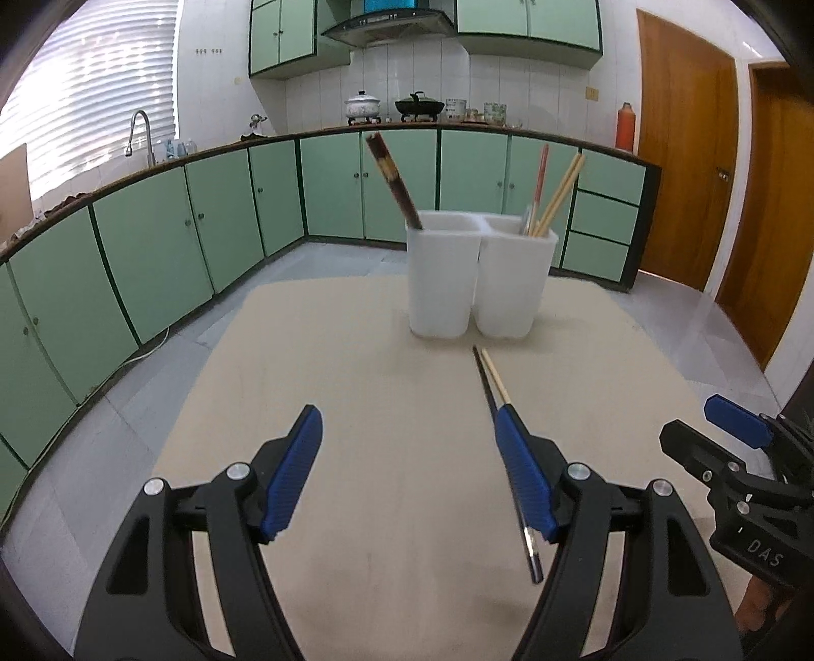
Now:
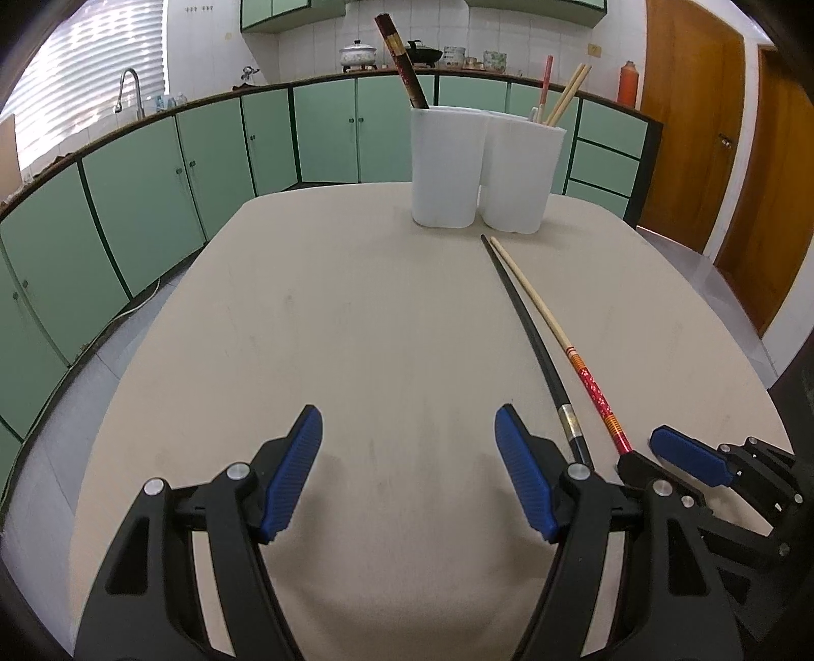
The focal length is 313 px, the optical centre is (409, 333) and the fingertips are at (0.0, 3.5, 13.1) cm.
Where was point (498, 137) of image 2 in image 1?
[491, 251]
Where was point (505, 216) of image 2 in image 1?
[497, 324]
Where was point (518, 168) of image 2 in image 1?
[513, 281]
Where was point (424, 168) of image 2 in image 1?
[422, 286]
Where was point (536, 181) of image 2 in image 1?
[528, 289]
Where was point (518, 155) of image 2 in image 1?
[513, 271]
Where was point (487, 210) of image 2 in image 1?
[480, 316]
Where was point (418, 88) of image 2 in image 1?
[412, 210]
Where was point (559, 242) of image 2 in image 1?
[551, 343]
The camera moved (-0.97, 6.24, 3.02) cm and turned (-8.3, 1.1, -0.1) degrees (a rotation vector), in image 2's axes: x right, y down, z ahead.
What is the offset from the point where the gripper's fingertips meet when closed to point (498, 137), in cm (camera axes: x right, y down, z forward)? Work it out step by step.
Same point in image 1: (491, 251)
Lens distortion: too large to triangulate
Depth ~ 23.4 cm
Right of the camera ~ 8.0 cm
Down from the camera ~ -17.7 cm
From the fingertips = (right, down, depth) - fingertips = (8.0, -17.7, 23.4) - (0.0, 3.5, 13.1) = (8.0, -21.2, 10.3) cm
Is that point where the fingertips would close? no
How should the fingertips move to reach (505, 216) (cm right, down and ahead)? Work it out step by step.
Same point in image 1: (497, 324)
Lens distortion: too large to triangulate
Depth ~ 29.6 cm
Right of the camera ~ 9.9 cm
Down from the camera ~ -12.0 cm
From the fingertips = (right, down, depth) - fingertips = (9.9, -12.0, 29.6) - (0.0, 3.5, 13.1) = (9.9, -15.5, 16.5) cm
Is that point where the fingertips would close? no
